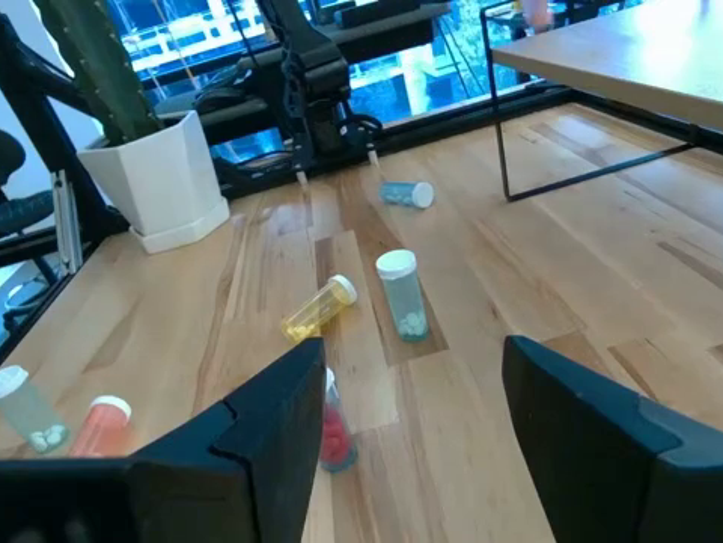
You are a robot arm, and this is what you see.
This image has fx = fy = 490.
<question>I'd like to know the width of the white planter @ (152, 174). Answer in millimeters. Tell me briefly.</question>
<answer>I'd estimate 125 mm.</answer>
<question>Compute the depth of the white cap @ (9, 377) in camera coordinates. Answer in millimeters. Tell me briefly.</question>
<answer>Estimated at 319 mm.</answer>
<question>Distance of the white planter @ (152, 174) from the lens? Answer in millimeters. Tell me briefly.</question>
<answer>Somewhere near 555 mm.</answer>
